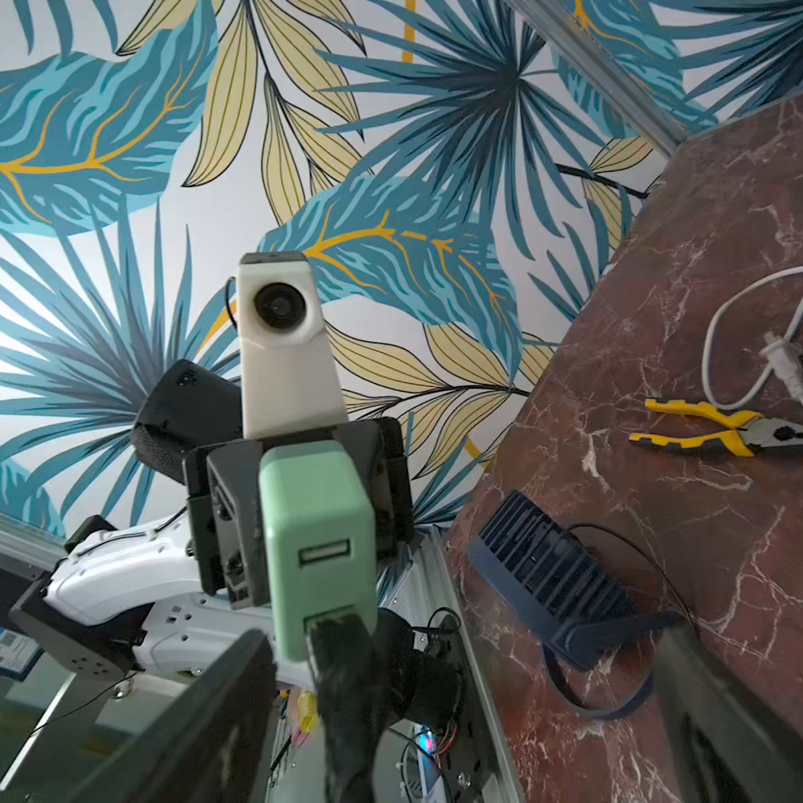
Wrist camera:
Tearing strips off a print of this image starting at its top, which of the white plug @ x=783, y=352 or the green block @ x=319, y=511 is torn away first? The white plug.
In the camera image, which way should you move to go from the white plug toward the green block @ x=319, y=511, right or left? Left.
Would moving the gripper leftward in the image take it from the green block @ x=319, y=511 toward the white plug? No.
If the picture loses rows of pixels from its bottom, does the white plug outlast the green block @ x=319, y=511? Yes.
